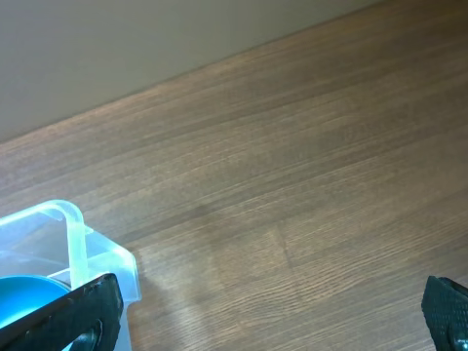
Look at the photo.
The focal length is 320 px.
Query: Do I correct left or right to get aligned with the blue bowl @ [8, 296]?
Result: Left for the blue bowl @ [8, 296].
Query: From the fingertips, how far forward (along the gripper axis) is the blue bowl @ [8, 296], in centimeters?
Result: Estimated 17.4 cm.
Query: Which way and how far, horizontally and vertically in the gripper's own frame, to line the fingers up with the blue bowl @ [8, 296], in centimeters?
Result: Aligning the claw with the blue bowl @ [8, 296] in the tool frame takes 28.8 cm left and 18.4 cm down.
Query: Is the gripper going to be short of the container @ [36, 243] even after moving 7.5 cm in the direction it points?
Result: yes
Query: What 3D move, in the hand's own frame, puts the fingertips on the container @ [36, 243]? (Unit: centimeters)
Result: It's 24.4 cm left, 12.1 cm down and 18.2 cm forward.
